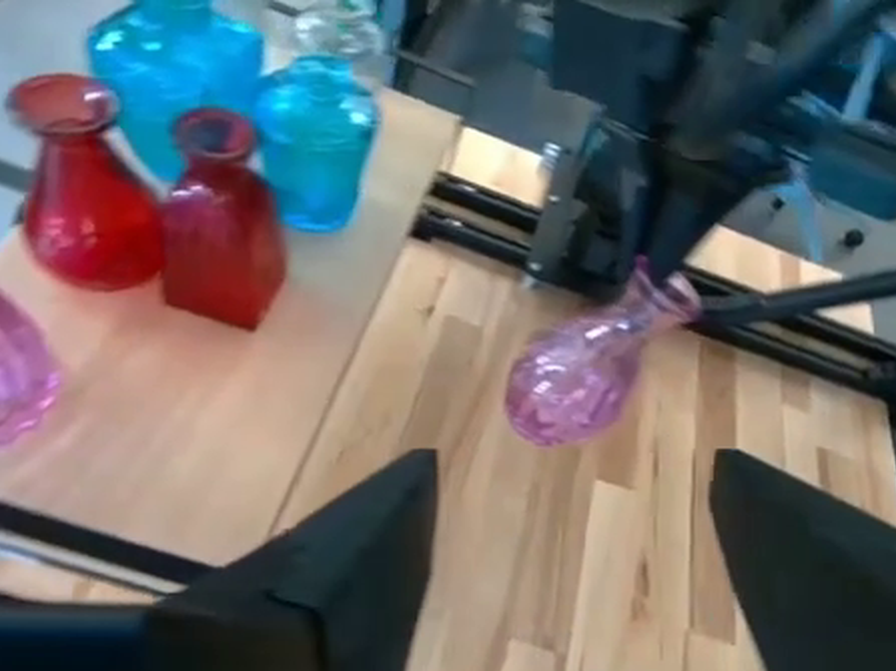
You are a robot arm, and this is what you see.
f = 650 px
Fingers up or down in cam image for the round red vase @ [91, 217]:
up
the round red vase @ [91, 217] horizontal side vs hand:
left
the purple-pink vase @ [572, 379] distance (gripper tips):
7.9 inches
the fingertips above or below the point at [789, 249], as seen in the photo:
below
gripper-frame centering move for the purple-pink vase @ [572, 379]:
right 0.4 inches, then down 2.2 inches
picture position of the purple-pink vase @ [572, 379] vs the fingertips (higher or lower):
higher
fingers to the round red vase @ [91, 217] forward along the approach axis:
8.9 inches
